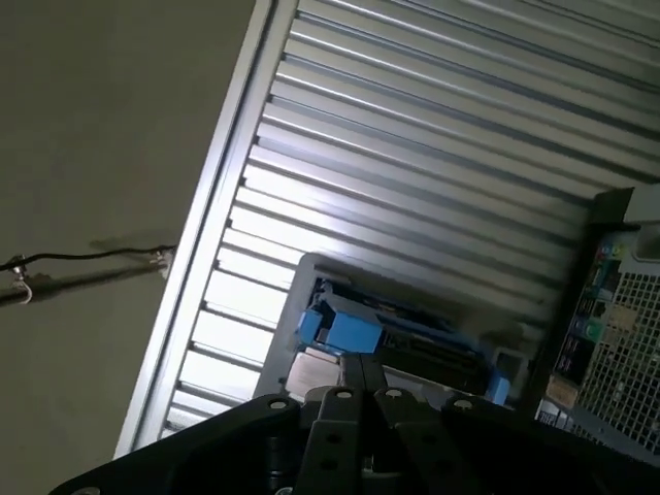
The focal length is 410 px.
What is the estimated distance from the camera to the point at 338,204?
14.71 inches

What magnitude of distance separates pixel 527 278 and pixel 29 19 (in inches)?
57.18

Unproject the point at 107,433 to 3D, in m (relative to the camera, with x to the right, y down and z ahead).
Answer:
(-0.671, 0.546, 1.214)

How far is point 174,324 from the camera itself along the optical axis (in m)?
0.38

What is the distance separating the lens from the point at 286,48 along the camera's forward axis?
369 millimetres

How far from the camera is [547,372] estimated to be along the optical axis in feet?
1.20

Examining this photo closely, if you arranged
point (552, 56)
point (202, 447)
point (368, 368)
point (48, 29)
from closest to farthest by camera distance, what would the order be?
point (202, 447) < point (368, 368) < point (552, 56) < point (48, 29)

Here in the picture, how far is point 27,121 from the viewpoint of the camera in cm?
114.9

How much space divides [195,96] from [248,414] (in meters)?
1.21

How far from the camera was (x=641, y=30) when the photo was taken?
14.49 inches

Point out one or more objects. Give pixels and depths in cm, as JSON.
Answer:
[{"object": "disk", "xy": [417, 348], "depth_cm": 22.4}]

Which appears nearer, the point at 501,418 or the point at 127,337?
the point at 501,418

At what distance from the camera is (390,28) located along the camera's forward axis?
0.37m

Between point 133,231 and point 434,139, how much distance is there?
1024mm

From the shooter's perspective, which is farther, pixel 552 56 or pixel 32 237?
pixel 32 237

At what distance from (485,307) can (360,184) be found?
163 millimetres

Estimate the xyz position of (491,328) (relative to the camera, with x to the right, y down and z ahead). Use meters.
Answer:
(0.149, 0.071, 0.377)

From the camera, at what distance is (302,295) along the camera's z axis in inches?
14.45
